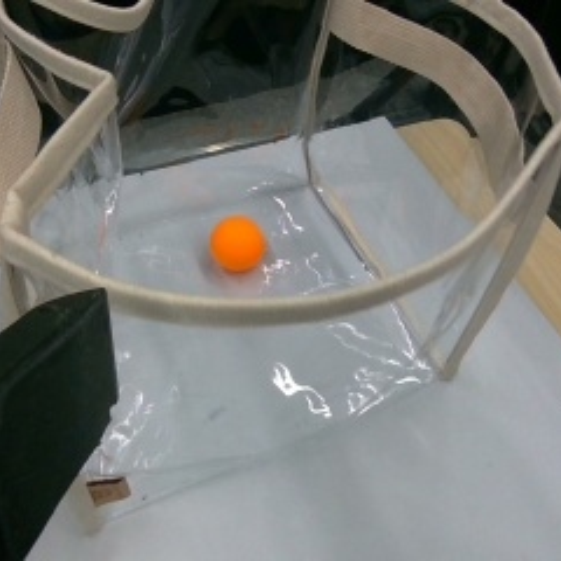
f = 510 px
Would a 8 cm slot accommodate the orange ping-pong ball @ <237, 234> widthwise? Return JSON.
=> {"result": true}
